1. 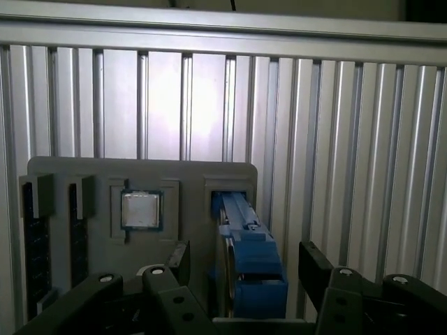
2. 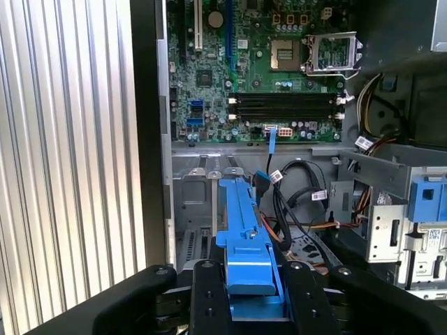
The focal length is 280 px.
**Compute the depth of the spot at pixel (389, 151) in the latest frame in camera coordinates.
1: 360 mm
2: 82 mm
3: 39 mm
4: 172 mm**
1

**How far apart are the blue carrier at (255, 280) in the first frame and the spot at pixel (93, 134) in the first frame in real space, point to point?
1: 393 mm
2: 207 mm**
2

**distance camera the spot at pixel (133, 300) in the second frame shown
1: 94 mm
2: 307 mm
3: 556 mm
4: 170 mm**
1

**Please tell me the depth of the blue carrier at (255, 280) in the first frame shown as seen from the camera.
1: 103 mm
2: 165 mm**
1

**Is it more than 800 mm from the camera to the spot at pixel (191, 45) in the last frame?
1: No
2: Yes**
1

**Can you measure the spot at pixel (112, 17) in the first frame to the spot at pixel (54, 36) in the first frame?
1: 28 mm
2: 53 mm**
2

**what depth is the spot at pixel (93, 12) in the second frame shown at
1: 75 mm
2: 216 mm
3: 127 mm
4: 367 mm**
4

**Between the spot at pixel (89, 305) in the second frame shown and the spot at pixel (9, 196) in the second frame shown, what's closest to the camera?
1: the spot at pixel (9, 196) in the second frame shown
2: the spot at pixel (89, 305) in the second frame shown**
2

